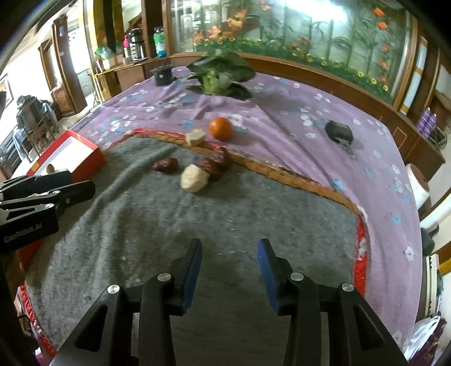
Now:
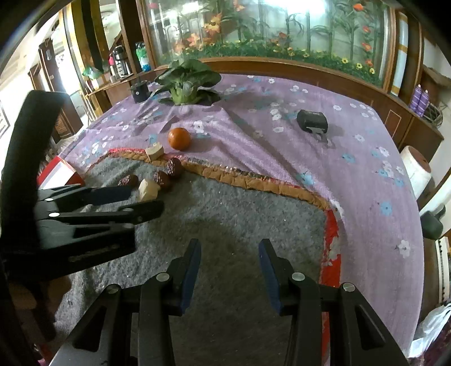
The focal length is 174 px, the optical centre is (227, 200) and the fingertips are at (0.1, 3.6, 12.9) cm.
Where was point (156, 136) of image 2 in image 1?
[191, 123]
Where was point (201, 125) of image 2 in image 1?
[240, 119]
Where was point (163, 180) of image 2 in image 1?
[213, 169]
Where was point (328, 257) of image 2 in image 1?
[359, 253]
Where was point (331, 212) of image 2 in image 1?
[360, 216]
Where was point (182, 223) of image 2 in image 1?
[233, 214]
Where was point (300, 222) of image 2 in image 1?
[338, 222]
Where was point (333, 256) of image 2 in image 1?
[362, 252]
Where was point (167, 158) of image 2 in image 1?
[211, 146]
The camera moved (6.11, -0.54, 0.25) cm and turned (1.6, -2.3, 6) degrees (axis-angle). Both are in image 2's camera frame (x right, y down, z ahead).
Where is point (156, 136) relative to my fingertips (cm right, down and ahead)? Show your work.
In image 1: (191, 123)
Lens distortion: too large to triangulate
Depth by eye ≈ 26.8 cm
Right of the camera ≈ -12.3 cm
Down from the camera ≈ -10.9 cm
From the fingertips = (right, down, depth) − fingertips = (-12.3, -10.9, 26.8) − (0.1, 3.6, 12.9) = (-12.4, -14.5, 13.9) cm
Is that point where the fingertips would close? no
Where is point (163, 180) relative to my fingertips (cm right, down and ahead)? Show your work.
In image 1: (213, 169)
Lens distortion: small
Without the rotation = (213, 169) rotated by (-1.6, 2.3, -6) degrees = (217, 175)
Parallax in x = 217 − 163 = 54 px
Pixels from centre = 217 − 227 = -10 px
Depth = (focal length × move right − pixels from centre × move ahead) / parallax = (174 × 6.11 − (-10) × 0.25) / 54 = (1063.14 − (-2.5)) / 54 = 1065.64 / 54 = 19.7 cm
Right of the camera ≈ -7.5 cm
Down from the camera ≈ -2.3 cm
From the fingertips = (right, down, depth) − fingertips = (-7.5, -2.3, 19.7) − (0.1, 3.6, 12.9) = (-7.6, -5.9, 6.8) cm
Is that point where the fingertips would close? no
